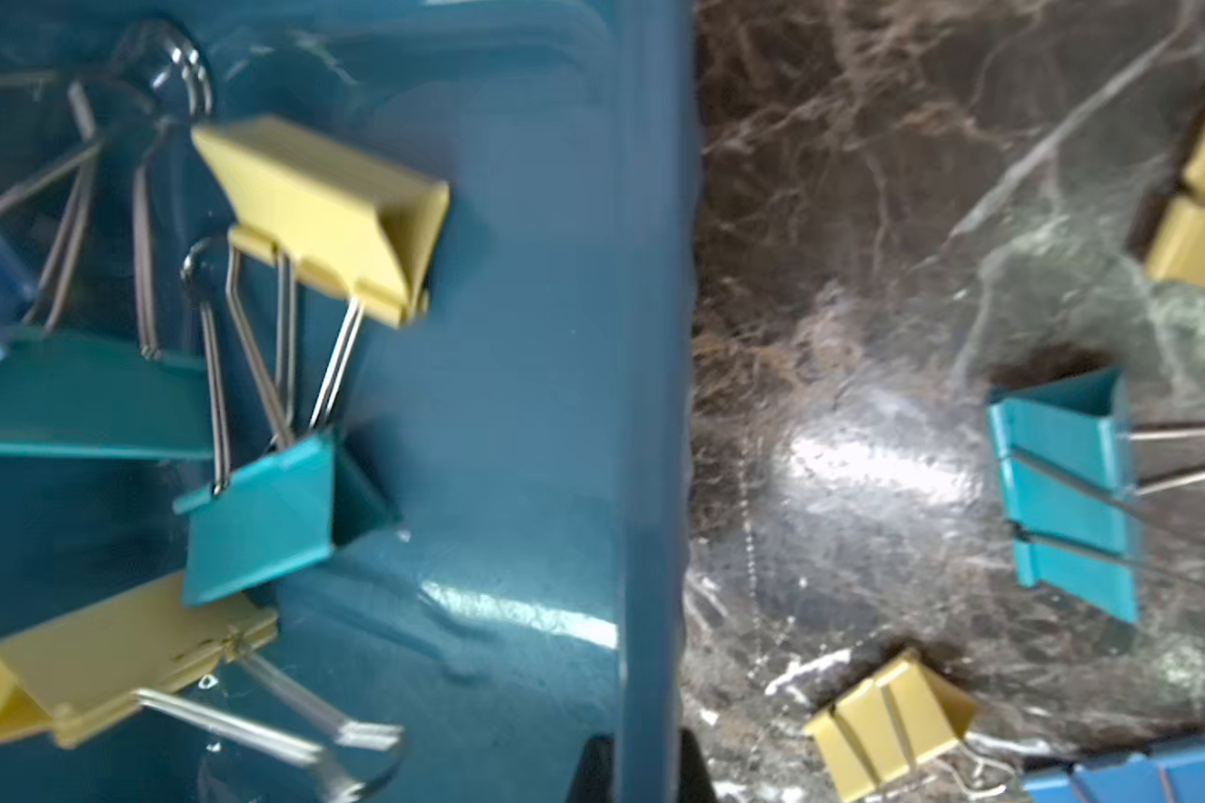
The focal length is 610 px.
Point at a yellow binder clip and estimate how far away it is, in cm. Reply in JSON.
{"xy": [891, 725], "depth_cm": 18.6}
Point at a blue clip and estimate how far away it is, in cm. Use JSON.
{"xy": [1116, 786], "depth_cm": 17.5}
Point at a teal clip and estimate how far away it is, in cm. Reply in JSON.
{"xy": [273, 517], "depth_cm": 14.6}
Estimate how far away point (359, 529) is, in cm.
14.7
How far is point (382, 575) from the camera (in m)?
0.153
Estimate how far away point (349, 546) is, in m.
0.154
